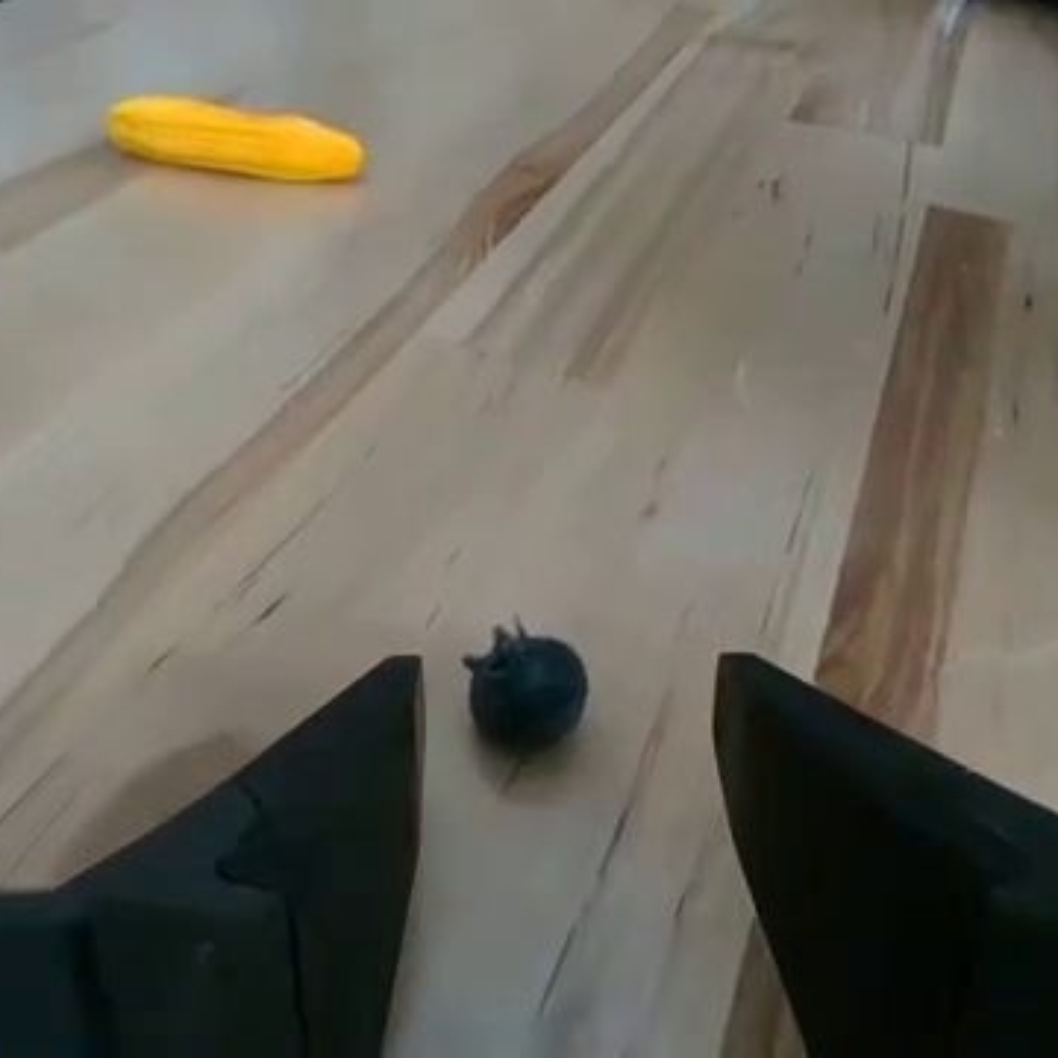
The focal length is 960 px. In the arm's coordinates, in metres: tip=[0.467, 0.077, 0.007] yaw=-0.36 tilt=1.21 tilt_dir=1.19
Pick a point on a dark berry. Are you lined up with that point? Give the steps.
Dark berry: pixel (530, 692)
Where the gripper would land if lowered straight down: (574, 750)
Error right in the picture ≈ -0.006 m
Error up in the picture ≈ 0.003 m
Picture right, in the arm's axes = (cos(yaw), sin(yaw)) = (cos(-0.36), sin(-0.36)) = (0.936, -0.352)
Picture up, in the arm's axes = (-sin(yaw), cos(yaw)) = (0.352, 0.936)
Move = error right * picture right + error up * picture up = -0.006 * (0.936, -0.352) + 0.003 * (0.352, 0.936) = (-0.005, 0.005) m
Target = tip + move = (0.467, 0.077) + (-0.005, 0.005) = (0.462, 0.082) m
Length of the move = sqrt((-0.005)^2 + 0.005^2) = 0.007 m
Lined up (within 0.02 m)? 0.007 < 0.02, so yes
